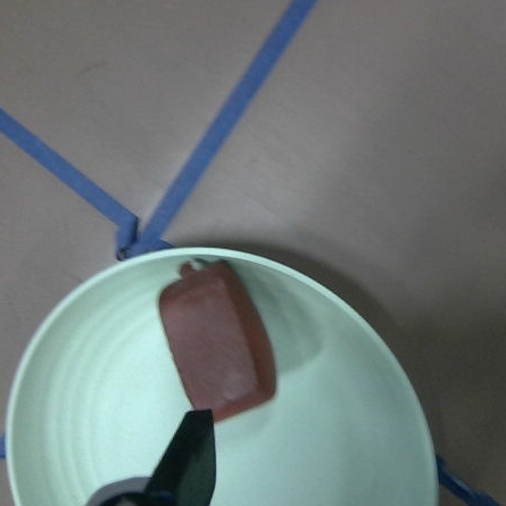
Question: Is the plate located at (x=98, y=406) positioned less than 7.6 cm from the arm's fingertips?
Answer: No

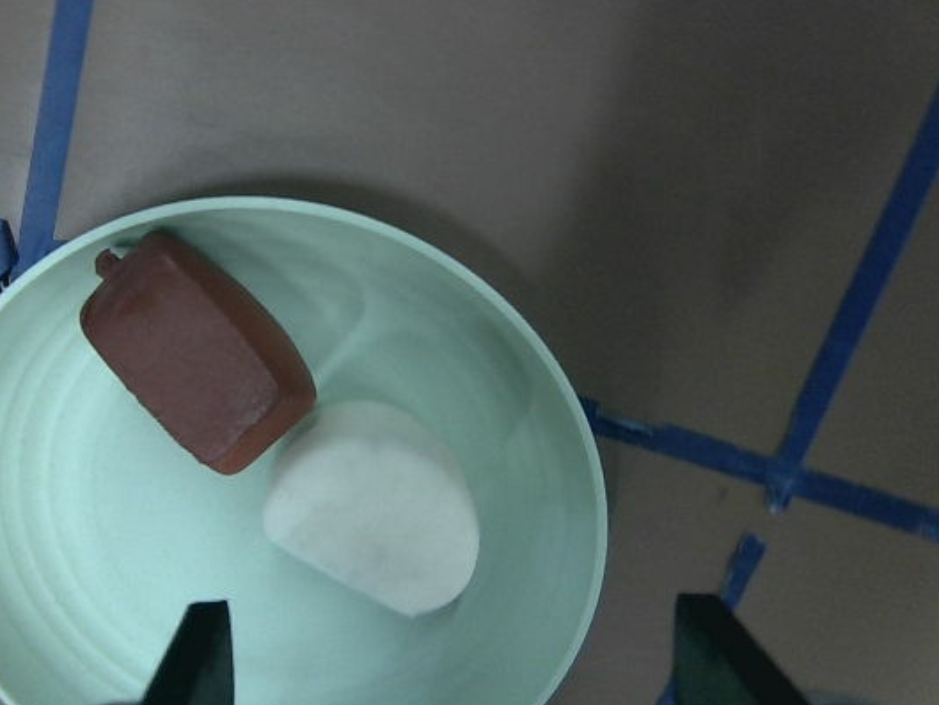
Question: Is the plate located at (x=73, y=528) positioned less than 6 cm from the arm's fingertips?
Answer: No

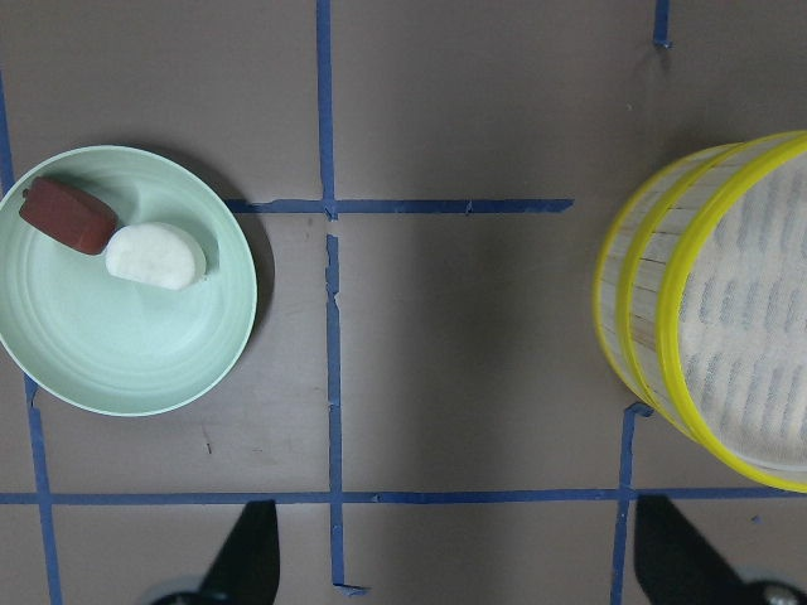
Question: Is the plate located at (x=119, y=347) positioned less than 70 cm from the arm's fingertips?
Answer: Yes

